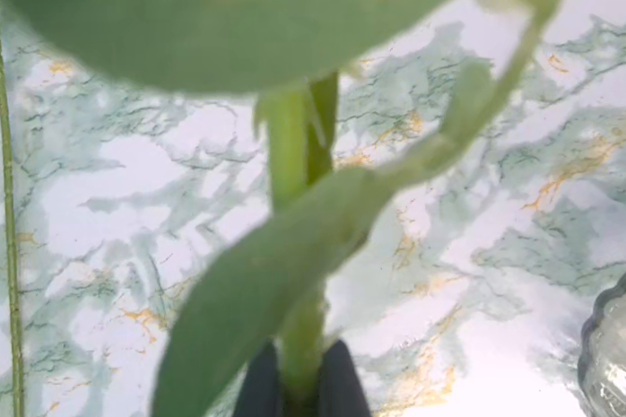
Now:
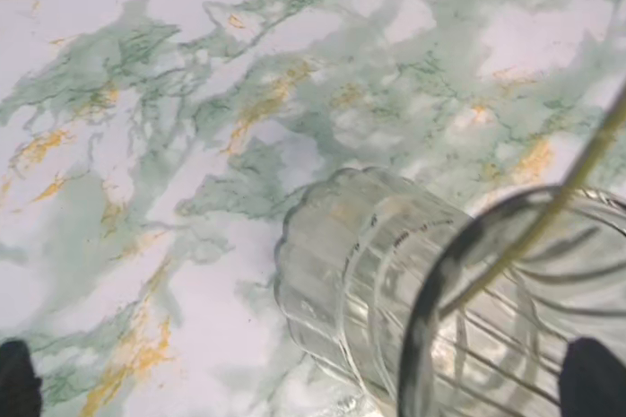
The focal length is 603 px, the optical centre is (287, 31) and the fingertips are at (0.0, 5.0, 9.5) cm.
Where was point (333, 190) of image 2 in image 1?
out of view
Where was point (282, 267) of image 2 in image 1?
[594, 354]
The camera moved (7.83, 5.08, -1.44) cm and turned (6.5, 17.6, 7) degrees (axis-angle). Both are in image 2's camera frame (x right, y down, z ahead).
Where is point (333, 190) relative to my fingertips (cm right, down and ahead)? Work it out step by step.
In image 1: out of view, so can't triangulate
Depth ≈ 33.8 cm
Right of the camera ≈ 2.6 cm
Down from the camera ≈ 8.4 cm
From the fingertips = (right, down, depth) − fingertips = (2.6, 8.4, 33.8) − (0.0, 5.0, 9.5) = (2.6, 3.4, 24.3) cm
Would the fingertips close on that exact spot? no
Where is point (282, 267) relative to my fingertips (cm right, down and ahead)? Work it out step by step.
In image 1: (594, 354)
Lens distortion: small
Corrected for the turn = (594, 354) rotated by (-6.5, -17.6, -7) degrees = (436, 378)
Disparity in x = 436 − 282 = 154 px
Pixels from centre = 436 − 287 = 149 px
Depth = (focal length × move right − pixels from centre × move ahead) / disparity = (603 × 7.83 − 149 × (-1.44)) / 154 = (4721.49 − (-214.56)) / 154 = 4936.05 / 154 = 32.1 cm
Right of the camera ≈ -0.2 cm
Down from the camera ≈ 11.8 cm
From the fingertips = (right, down, depth) − fingertips = (-0.2, 11.8, 32.1) − (0.0, 5.0, 9.5) = (-0.2, 6.8, 22.6) cm
Would the fingertips close on that exact spot? no
